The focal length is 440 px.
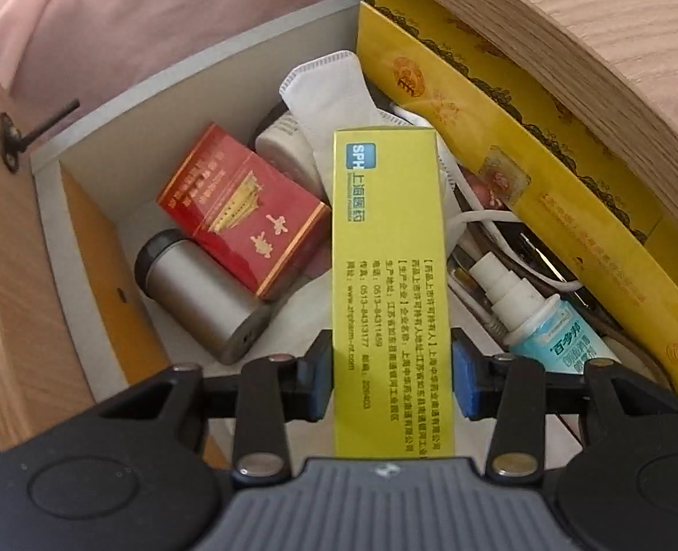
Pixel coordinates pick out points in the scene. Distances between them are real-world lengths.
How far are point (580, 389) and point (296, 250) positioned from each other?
0.14 metres

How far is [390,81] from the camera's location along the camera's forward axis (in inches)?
8.33

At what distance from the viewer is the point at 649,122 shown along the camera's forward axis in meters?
0.10

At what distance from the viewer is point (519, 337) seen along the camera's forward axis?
0.594ft

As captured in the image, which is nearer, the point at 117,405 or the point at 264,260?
the point at 117,405

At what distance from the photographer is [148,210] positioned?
23.9 centimetres

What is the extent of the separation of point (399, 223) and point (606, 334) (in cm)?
12.2

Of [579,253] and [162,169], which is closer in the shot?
[579,253]

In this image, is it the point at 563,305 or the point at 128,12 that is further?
the point at 128,12

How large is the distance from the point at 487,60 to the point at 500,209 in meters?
0.07

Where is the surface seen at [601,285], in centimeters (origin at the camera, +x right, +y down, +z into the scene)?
(12.1, 0.7, 17.6)

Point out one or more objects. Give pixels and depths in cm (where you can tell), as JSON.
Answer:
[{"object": "long yellow box", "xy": [529, 165], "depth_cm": 17.2}, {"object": "nightstand drawer", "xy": [2, 283]}, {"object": "red cigarette pack", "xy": [244, 207], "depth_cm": 20.6}, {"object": "silver cylinder", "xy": [201, 292], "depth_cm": 19.6}, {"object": "spray bottle", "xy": [533, 313], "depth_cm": 18.5}, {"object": "yellow-green medicine box", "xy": [388, 254], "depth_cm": 13.6}]

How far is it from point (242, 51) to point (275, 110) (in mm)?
44

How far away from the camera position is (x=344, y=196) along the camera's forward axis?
5.98 inches

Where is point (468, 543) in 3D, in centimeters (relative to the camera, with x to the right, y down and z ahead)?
(1.4, 3.3, 4.4)

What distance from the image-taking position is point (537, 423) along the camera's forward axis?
65 mm

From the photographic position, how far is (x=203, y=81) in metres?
0.20

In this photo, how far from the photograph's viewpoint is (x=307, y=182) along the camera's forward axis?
20.7 centimetres
